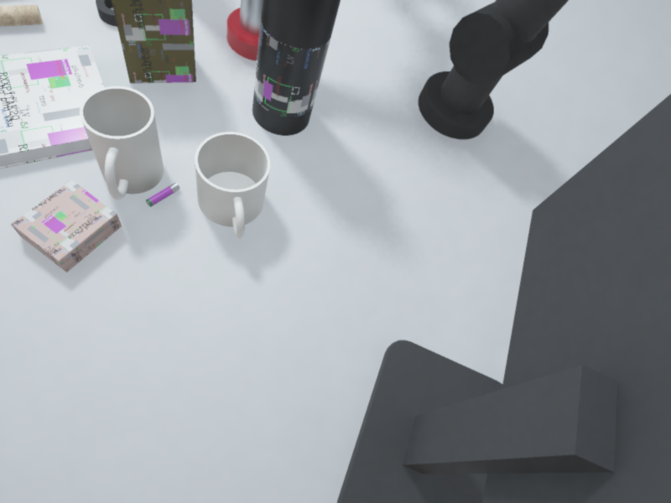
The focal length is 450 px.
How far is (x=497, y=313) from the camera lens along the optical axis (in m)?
0.613

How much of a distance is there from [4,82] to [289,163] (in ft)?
1.221

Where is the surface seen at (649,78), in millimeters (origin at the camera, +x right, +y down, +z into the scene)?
(677, -373, 964)

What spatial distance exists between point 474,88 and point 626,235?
0.414m

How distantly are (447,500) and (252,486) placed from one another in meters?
0.209

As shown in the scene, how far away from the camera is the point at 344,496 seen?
46.0 centimetres

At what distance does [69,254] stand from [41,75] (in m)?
0.269

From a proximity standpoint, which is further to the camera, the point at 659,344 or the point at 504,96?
the point at 504,96

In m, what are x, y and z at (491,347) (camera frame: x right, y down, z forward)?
(0.204, 0.126, 0.587)

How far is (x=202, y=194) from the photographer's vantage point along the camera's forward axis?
537mm

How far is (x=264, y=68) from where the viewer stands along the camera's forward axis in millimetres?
571

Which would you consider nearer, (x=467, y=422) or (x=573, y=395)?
(x=573, y=395)

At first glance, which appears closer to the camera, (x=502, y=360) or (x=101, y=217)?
(x=101, y=217)

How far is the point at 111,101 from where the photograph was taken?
514 mm

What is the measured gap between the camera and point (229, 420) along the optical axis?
476mm

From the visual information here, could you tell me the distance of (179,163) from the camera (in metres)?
0.600

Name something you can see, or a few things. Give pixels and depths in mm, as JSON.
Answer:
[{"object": "mug", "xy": [231, 172], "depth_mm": 609}, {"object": "battery", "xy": [163, 194], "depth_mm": 564}, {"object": "box", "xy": [67, 225], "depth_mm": 496}]

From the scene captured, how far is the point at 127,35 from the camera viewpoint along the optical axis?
1.876 feet
